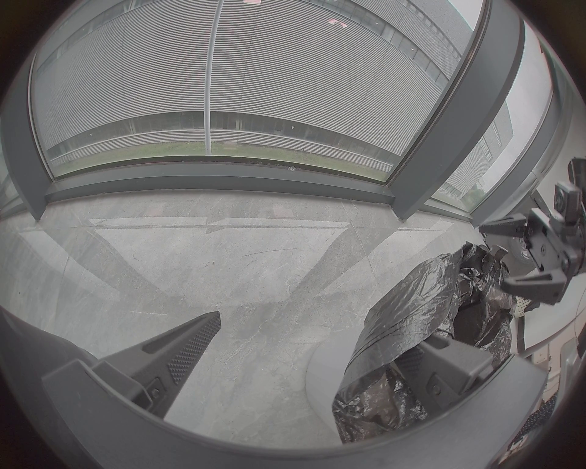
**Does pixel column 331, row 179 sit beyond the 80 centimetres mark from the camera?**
no

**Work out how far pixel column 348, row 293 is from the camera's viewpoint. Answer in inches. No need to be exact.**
13 inches

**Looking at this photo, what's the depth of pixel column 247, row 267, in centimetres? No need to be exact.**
30 centimetres

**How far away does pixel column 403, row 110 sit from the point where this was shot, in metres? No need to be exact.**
0.35 metres

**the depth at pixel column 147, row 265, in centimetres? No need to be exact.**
24 centimetres

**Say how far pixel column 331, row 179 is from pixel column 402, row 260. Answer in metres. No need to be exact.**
0.34 metres

